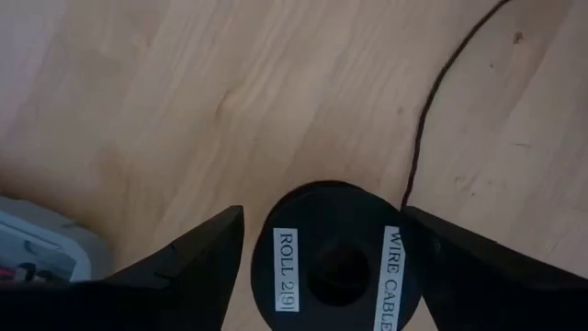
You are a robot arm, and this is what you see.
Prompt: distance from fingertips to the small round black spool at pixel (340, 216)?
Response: It's 12 mm.

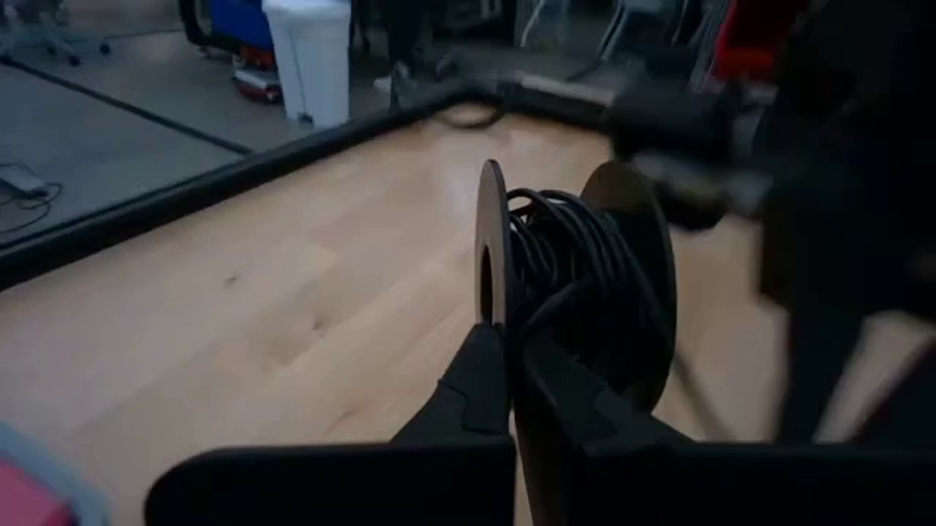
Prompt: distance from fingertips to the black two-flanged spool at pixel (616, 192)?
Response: It's 59 mm.

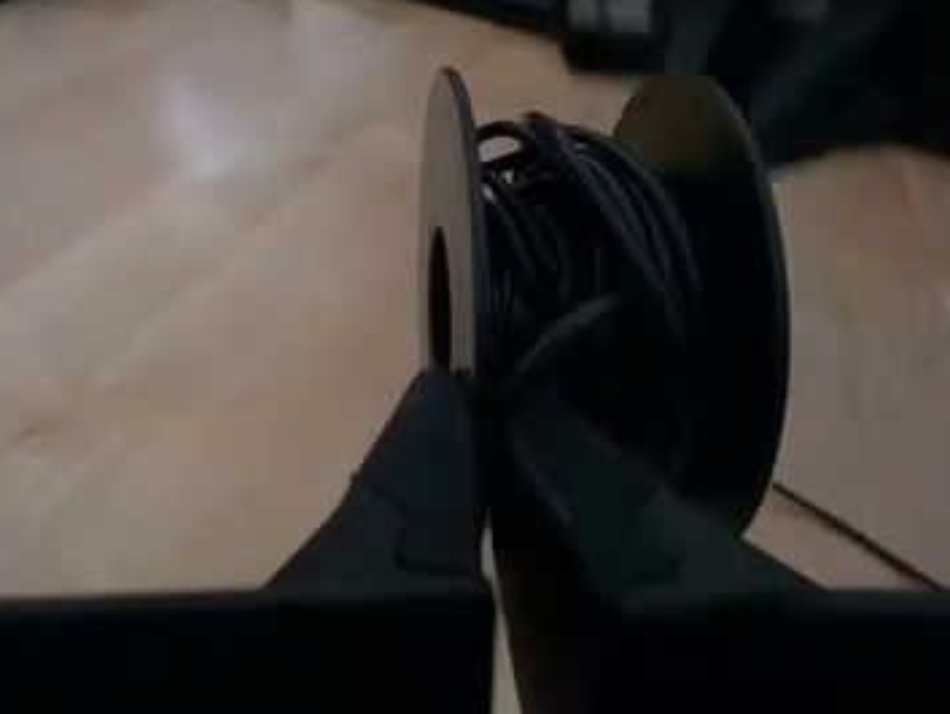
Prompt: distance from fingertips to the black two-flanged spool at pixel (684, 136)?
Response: It's 54 mm.

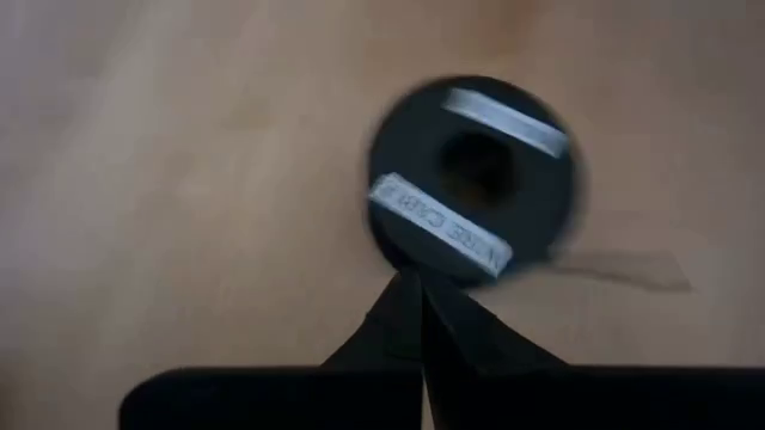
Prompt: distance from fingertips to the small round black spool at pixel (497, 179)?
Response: It's 44 mm.

